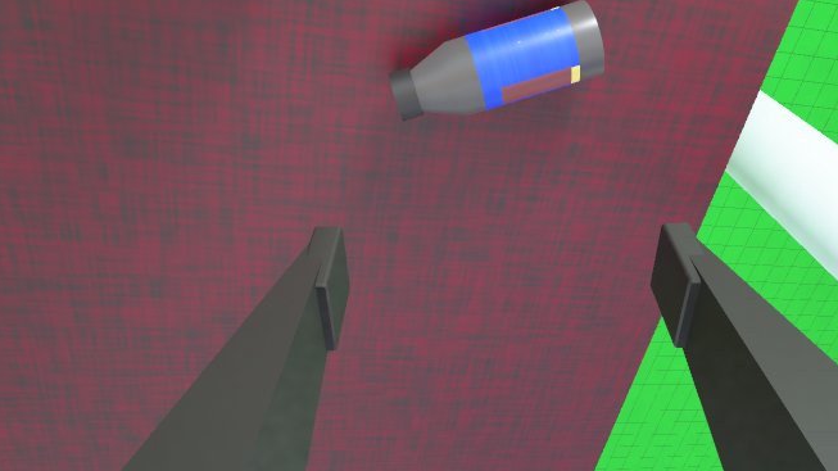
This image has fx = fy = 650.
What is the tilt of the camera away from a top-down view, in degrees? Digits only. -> 35
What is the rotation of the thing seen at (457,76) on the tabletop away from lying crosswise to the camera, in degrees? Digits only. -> 16
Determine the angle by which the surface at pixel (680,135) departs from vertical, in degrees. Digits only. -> 90
